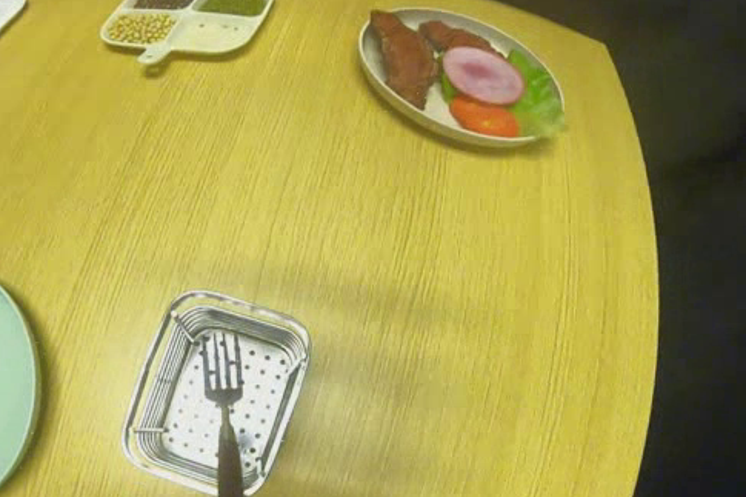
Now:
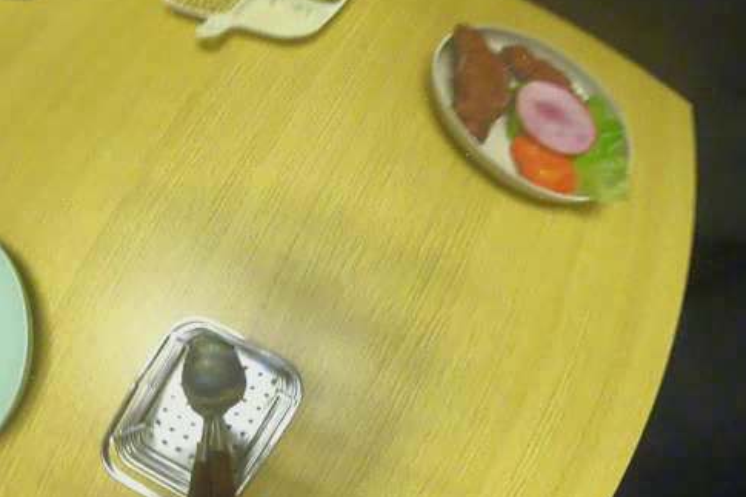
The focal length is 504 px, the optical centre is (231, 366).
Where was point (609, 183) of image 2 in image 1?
[549, 120]
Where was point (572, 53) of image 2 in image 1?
[483, 18]
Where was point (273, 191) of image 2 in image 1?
[239, 189]
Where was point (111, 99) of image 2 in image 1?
[71, 134]
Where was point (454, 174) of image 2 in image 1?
[405, 141]
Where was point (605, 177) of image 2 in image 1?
[544, 117]
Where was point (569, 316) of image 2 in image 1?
[551, 251]
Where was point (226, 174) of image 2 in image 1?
[193, 181]
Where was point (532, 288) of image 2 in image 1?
[508, 232]
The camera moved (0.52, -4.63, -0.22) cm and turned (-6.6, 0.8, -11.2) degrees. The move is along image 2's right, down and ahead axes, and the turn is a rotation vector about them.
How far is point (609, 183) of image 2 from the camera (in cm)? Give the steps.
In image 1: (549, 120)
Lens distortion: too large to triangulate
Estimated depth ≈ 30.1 cm
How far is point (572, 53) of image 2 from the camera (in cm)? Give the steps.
In image 1: (483, 18)
Lens distortion: too large to triangulate
Estimated depth ≈ 33.3 cm
